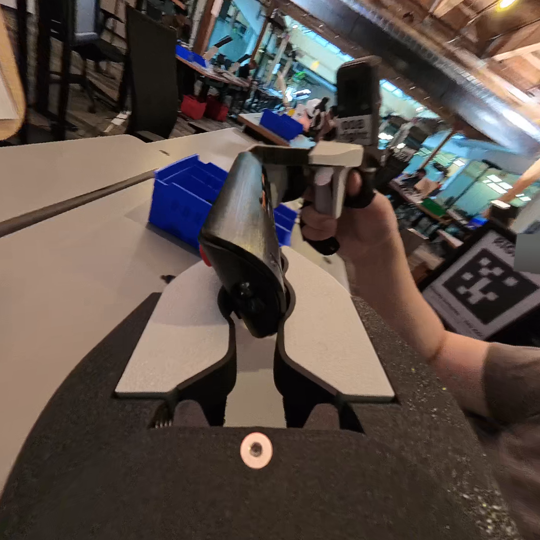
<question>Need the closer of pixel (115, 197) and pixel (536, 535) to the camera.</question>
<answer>pixel (536, 535)</answer>
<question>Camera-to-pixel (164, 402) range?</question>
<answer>around 6.1 centimeters</answer>
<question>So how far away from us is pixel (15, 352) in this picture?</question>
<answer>around 24.1 centimeters</answer>
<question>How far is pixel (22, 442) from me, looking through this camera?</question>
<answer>around 20.3 centimeters</answer>
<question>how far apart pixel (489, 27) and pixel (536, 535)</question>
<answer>around 647.8 centimeters</answer>
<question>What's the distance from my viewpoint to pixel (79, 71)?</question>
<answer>around 317.4 centimeters</answer>
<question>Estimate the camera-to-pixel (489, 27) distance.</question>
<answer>around 420.9 centimeters</answer>
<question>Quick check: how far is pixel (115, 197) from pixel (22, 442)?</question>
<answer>around 42.0 centimeters</answer>
